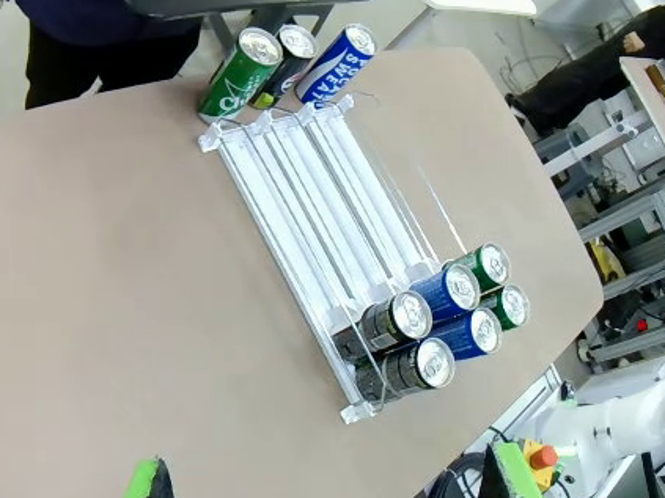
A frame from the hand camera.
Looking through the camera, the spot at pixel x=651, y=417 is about 84.5 cm away.
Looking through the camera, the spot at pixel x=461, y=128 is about 98.7 cm away.
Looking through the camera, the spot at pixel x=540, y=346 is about 88.9 cm away.
